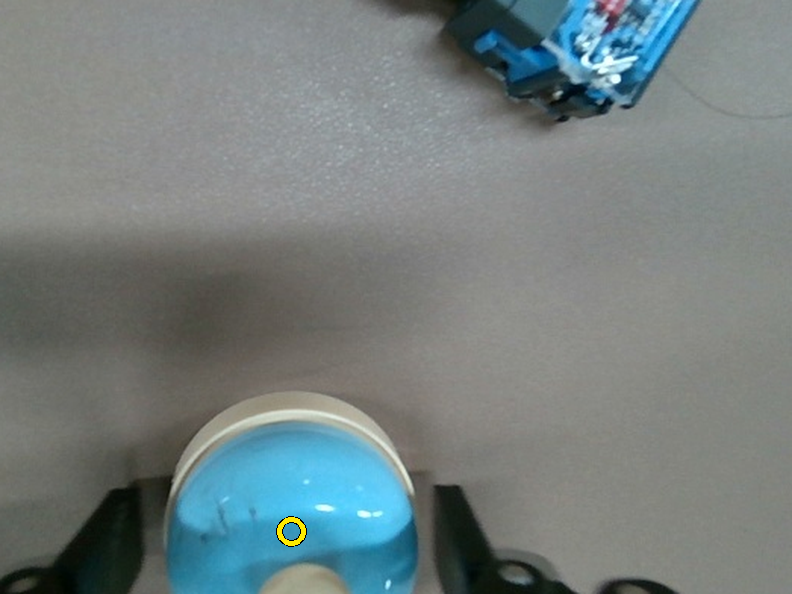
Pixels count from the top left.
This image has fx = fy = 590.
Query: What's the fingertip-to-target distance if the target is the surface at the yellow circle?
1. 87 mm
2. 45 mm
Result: 2.
